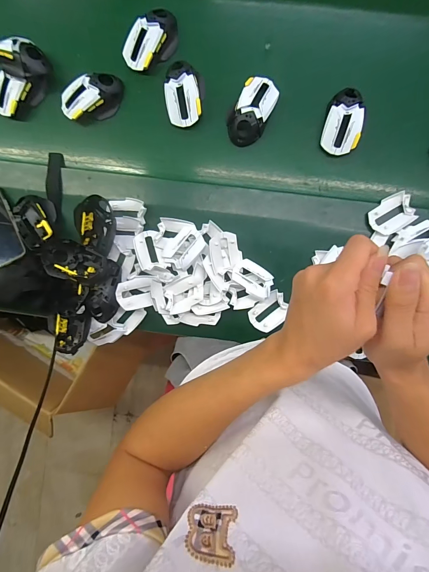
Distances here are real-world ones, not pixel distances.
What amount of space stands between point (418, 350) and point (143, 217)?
1.585 ft

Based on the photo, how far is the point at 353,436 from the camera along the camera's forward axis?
0.997 feet

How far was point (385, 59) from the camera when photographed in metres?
0.544

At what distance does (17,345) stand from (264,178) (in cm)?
85.1

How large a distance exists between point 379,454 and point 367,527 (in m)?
0.082

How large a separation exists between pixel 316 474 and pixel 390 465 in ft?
0.239

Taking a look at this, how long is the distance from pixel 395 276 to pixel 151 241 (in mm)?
443

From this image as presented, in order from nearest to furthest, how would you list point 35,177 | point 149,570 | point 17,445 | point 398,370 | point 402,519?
point 149,570 < point 402,519 < point 398,370 < point 35,177 < point 17,445

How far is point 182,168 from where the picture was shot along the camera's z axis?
574 mm

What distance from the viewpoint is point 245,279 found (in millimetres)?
554

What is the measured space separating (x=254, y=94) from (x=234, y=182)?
150 millimetres

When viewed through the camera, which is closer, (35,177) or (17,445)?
(35,177)

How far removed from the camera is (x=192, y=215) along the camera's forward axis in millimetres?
565

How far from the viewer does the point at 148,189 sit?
0.571 metres

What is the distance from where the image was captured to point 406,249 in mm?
516

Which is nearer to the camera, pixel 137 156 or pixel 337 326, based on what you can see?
pixel 337 326

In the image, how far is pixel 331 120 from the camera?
52.4 cm

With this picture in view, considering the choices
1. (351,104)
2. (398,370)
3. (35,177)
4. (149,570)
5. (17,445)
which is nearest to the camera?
(149,570)

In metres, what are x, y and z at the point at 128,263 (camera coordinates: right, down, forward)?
(-0.172, -0.045, 0.595)

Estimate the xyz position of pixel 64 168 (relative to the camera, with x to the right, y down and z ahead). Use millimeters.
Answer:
(-291, -227, 575)

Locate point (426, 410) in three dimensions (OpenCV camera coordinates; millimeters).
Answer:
(199, 117, 279)

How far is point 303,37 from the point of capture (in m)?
0.534

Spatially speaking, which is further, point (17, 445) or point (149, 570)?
point (17, 445)
